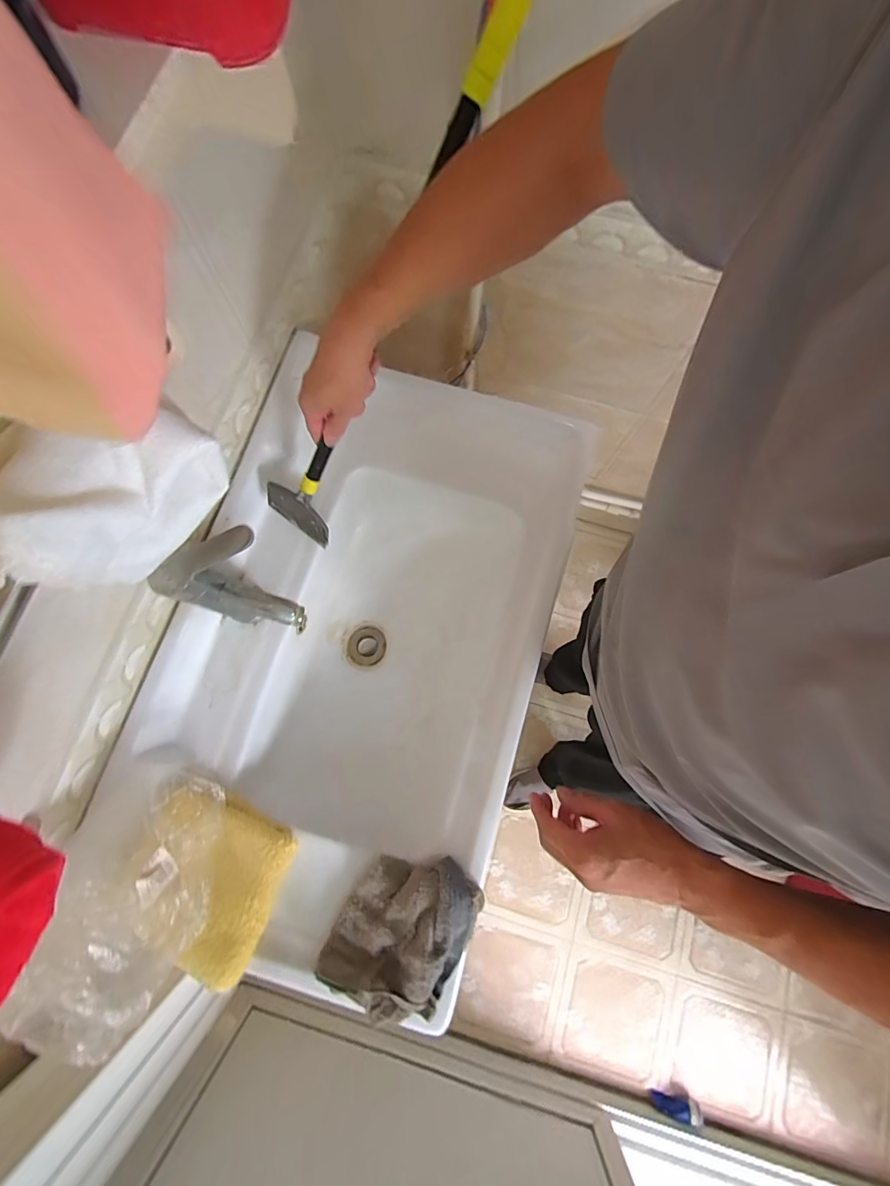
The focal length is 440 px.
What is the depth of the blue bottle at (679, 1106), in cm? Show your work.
Opposite edges: (650, 1101), (701, 1113)
True size ≈ 13.8 cm
Size in the image = √((701 - 650)² + (1113 - 1101)²) = 52 px
Distance = focal length × true size / size in the image = 440 × 13.8 / 52 = 116.8 cm
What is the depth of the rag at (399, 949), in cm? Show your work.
Opposite edges: (451, 858), (368, 1017)
True size ≈ 20.6 cm
Size in the image = √((451 - 368)² + (1017 - 858)²) = 179 px
Distance = focal length × true size / size in the image = 440 × 20.6 / 179 = 50.6 cm
